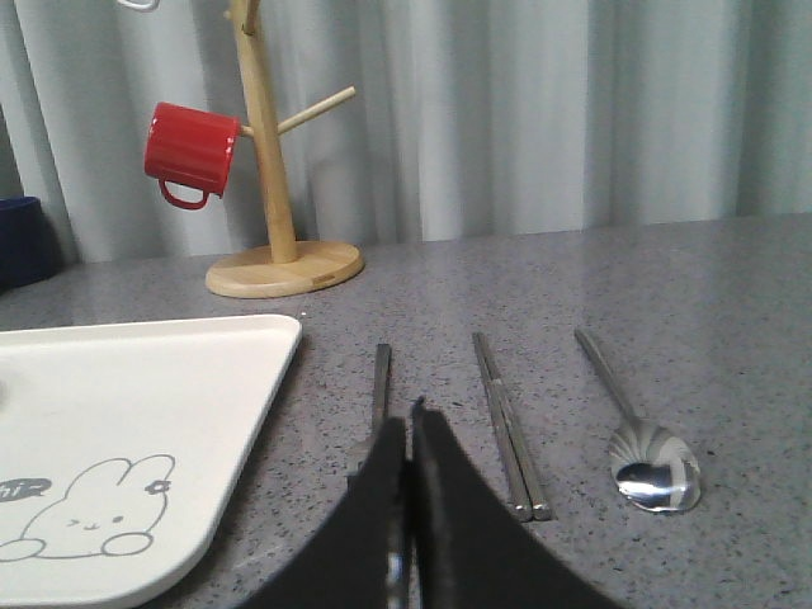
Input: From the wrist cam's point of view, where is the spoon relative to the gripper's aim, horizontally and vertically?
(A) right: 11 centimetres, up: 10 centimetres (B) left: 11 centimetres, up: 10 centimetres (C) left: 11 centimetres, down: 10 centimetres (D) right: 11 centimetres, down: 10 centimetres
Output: D
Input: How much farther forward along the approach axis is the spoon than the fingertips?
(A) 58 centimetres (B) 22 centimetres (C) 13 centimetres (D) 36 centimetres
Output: C
